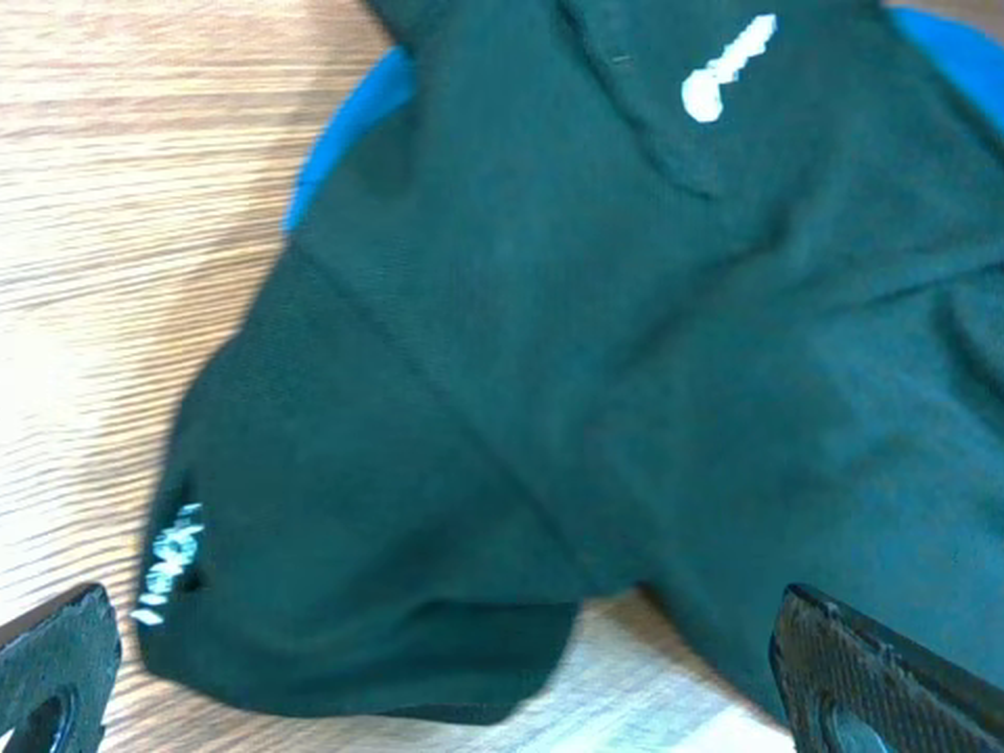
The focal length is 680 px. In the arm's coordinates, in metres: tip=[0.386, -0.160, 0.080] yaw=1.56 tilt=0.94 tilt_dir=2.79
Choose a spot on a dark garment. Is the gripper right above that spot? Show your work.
Dark garment: at (841, 325)
Where the gripper would land: (330, 635)
Error right in the image ≈ 0.231 m
Error up in the image ≈ 0.136 m
Image right, in the arm's axes = (cos(yaw), sin(yaw)) = (cos(1.56), sin(1.56)) = (0.011, 1.000)
Image up, in the arm's axes = (-sin(yaw), cos(yaw)) = (-1.000, 0.011)
Move = error right × image right + error up × image up = 0.231 × (0.011, 1.000) + 0.136 × (-1.000, 0.011) = (-0.133, 0.232) m
New position = tip + move = (0.386, -0.160) + (-0.133, 0.232) = (0.253, 0.072) m
Distance to move = √((-0.133)² + 0.232²) = 0.267 m
Lined up (within 0.02 m)? 0.267 ≥ 0.02, so no
